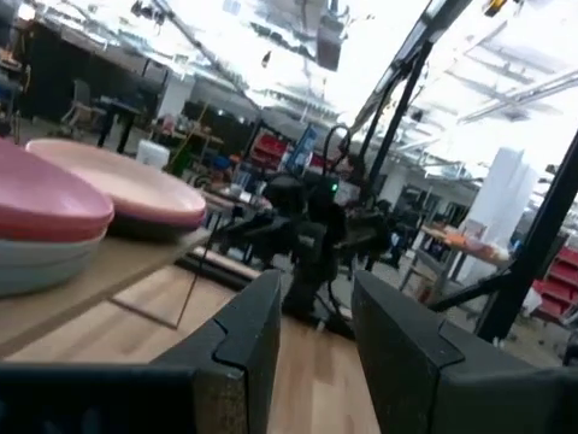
Not the pixel distance, the real one: how far is point [13, 317] from point [547, 201]?
=> 0.81 m
does point [452, 172] exceed 2.3 m in distance from the camera
True or false?
=> true
How far is it from point [233, 77] over to point [577, 109]?
=> 3.95 m
Next, the distance between point [489, 40] and point [452, 172].
=> 1.53 m
Between point [547, 201] and point [489, 40], which is at greater depth?
=> point [489, 40]
Give the depth of point [544, 138] relative to the camera.
=> 4.51 m
